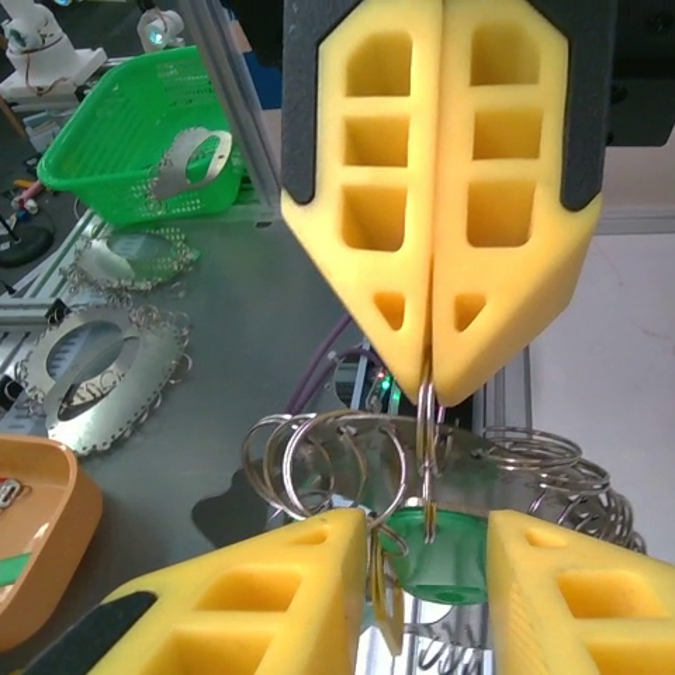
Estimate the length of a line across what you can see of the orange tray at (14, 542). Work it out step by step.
Actual span ~ 14.9 cm
Edge pixels: (37, 439), (37, 629)
Span in the image = 629 - 439 = 190 px
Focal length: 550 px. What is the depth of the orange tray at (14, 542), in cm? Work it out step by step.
Distance = focal length * actual span / span in the image = 550 * 14.9 / 190 = 43.1 cm
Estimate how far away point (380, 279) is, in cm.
8.5
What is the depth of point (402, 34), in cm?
8.4
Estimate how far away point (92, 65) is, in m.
1.066
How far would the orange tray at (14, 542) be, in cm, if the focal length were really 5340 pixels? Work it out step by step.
Distance = focal length * actual span / span in the image = 5340 * 14.9 / 190 = 418.8 cm
